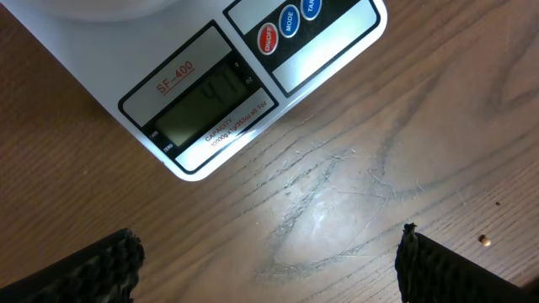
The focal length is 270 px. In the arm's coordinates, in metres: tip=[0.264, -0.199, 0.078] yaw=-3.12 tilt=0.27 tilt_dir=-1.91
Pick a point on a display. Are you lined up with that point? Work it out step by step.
Display: at (216, 96)
Spot straight below the gripper: (257, 175)
Offset right in the image ≈ -0.023 m
Offset up in the image ≈ 0.052 m
Image right, in the arm's axes = (cos(yaw), sin(yaw)) = (cos(-3.12), sin(-3.12)) = (-1.000, -0.022)
Image up, in the arm's axes = (-sin(yaw), cos(yaw)) = (0.022, -1.000)
Move = offset right * image right + offset up * image up = -0.023 * (-1.000, -0.022) + 0.052 * (0.022, -1.000) = (0.024, -0.051) m
Goal = tip + move = (0.264, -0.199) + (0.024, -0.051) = (0.288, -0.250) m
Length of the move = sqrt(0.024^2 + (-0.051)^2) = 0.056 m
Lined up (within 0.02 m)? 0.056 >= 0.02, so no
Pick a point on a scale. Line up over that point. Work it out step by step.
Scale: at (197, 70)
Spot straight below the gripper: (257, 175)
Offset right in the image ≈ -0.033 m
Offset up in the image ≈ 0.065 m
Image right, in the arm's axes = (cos(yaw), sin(yaw)) = (cos(-3.12), sin(-3.12)) = (-1.000, -0.022)
Image up, in the arm's axes = (-sin(yaw), cos(yaw)) = (0.022, -1.000)
Move = offset right * image right + offset up * image up = -0.033 * (-1.000, -0.022) + 0.065 * (0.022, -1.000) = (0.034, -0.064) m
Goal = tip + move = (0.264, -0.199) + (0.034, -0.064) = (0.298, -0.263) m
Length of the move = sqrt(0.034^2 + (-0.064)^2) = 0.072 m
Already lined up (within 0.02 m)? 0.072 >= 0.02, so no
